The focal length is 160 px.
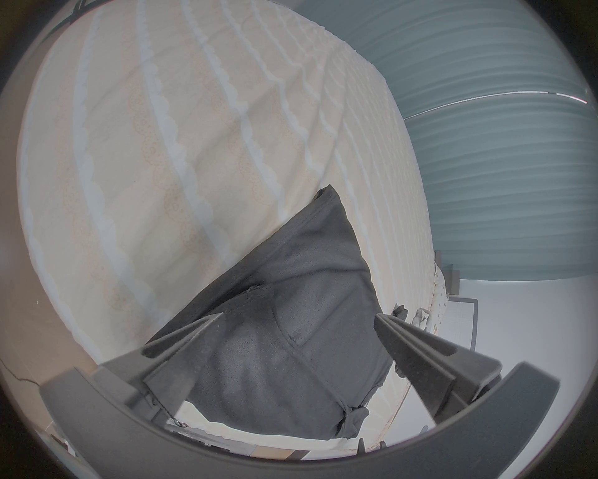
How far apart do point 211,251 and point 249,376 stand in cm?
12.5

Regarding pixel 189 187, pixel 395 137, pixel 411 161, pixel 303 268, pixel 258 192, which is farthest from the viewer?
pixel 411 161

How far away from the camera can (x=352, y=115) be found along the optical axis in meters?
0.292

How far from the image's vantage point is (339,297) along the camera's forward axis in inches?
8.55

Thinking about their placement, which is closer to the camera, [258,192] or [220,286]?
[220,286]

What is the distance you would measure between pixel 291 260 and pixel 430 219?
5.519ft

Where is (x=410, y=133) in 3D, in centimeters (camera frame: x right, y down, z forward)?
(91.3, -87.0, 100.1)

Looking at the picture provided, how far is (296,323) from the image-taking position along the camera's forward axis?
167 mm

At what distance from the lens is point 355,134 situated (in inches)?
11.51

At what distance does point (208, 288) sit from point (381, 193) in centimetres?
39.0

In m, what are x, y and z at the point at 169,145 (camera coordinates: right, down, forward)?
(-0.107, -0.078, 0.100)

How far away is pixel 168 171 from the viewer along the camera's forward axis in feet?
0.332

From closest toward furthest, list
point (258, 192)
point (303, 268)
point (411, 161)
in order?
1. point (258, 192)
2. point (303, 268)
3. point (411, 161)

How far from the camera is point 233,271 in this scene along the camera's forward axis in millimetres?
130

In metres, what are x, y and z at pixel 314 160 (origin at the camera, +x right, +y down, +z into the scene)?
(0.022, -0.107, 0.206)

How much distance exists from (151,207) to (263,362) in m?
0.170

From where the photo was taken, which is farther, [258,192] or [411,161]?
[411,161]

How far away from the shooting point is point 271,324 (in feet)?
0.489

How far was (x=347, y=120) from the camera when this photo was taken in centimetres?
27.6

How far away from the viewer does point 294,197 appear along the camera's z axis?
0.604 feet

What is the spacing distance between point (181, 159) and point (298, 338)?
0.211 m

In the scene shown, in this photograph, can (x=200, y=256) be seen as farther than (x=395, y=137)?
No

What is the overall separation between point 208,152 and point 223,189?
36 mm
